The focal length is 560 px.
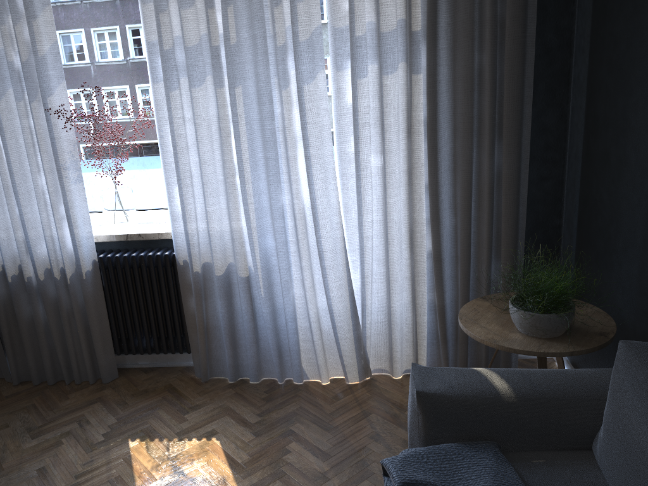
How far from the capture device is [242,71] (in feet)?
8.75

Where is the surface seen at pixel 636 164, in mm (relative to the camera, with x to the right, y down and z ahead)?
(1191, -334, 2135)

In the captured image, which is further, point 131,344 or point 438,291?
point 131,344

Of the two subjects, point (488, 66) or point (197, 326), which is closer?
point (488, 66)

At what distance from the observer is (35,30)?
2.66 metres

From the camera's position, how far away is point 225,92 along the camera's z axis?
2.68 m

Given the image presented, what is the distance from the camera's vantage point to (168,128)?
2.79 meters

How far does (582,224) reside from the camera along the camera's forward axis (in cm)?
271

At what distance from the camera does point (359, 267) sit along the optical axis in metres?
2.94

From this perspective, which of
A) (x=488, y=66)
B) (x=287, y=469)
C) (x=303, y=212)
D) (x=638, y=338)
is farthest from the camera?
(x=303, y=212)

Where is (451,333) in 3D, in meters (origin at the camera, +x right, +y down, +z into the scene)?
(0.69, 0.44, 3.02)

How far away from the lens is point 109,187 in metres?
3.31

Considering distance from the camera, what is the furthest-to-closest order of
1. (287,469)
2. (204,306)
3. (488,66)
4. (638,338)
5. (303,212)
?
(204,306) → (303,212) → (488,66) → (287,469) → (638,338)

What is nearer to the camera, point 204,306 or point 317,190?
point 317,190

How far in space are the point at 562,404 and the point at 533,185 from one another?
1458mm

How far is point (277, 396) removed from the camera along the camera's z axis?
9.73 feet

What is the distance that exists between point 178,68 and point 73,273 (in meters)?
1.24

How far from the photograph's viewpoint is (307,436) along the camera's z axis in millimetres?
2609

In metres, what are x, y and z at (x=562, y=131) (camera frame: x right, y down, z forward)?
(1.21, -0.61, 2.84)

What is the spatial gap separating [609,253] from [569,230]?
48 centimetres

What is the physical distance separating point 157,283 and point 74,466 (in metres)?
1.00

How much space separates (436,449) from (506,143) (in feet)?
5.05

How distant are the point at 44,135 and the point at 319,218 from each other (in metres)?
1.44
